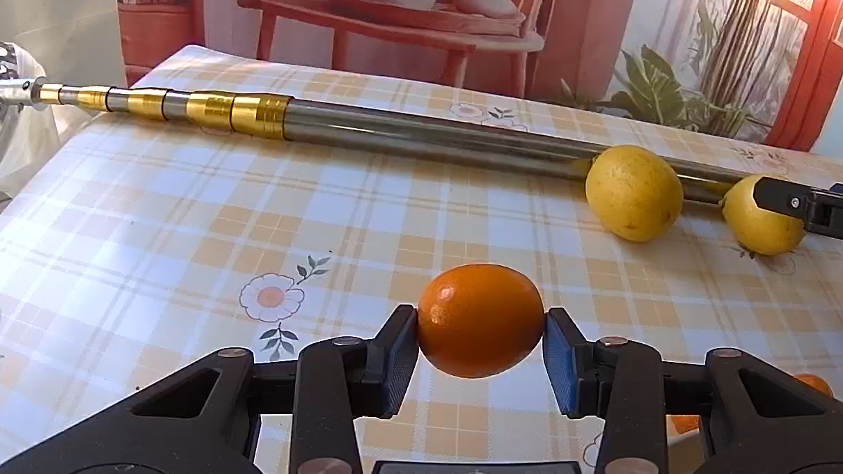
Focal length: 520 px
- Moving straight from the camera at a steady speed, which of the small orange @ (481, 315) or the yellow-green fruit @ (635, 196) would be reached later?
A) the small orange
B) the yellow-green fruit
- B) the yellow-green fruit
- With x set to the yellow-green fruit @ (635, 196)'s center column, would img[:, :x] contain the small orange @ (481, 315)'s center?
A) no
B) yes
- B) yes
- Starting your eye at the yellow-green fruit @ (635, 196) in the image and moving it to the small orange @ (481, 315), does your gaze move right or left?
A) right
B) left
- B) left
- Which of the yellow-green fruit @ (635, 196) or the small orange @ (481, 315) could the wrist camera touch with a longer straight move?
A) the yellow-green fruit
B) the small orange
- A) the yellow-green fruit
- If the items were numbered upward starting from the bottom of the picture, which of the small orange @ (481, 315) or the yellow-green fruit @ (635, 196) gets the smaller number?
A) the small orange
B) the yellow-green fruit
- A) the small orange
